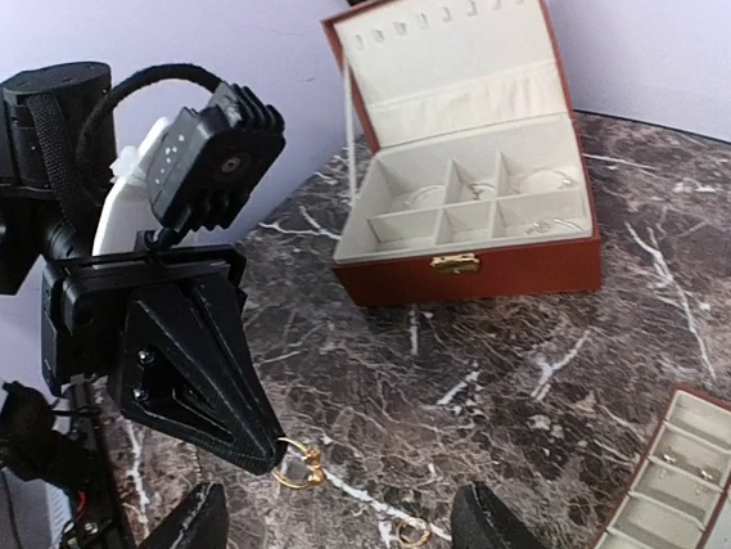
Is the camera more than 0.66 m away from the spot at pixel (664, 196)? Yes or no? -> no
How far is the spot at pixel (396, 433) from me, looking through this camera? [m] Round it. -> It's about 0.32 m away.
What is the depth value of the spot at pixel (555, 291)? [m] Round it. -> The depth is 0.34 m.
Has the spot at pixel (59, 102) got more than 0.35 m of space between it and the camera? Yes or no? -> no
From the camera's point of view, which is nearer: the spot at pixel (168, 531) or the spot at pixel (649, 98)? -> Looks like the spot at pixel (168, 531).
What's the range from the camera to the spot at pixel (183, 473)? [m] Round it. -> Approximately 0.37 m.
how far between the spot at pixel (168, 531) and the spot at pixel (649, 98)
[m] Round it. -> Around 0.59 m.
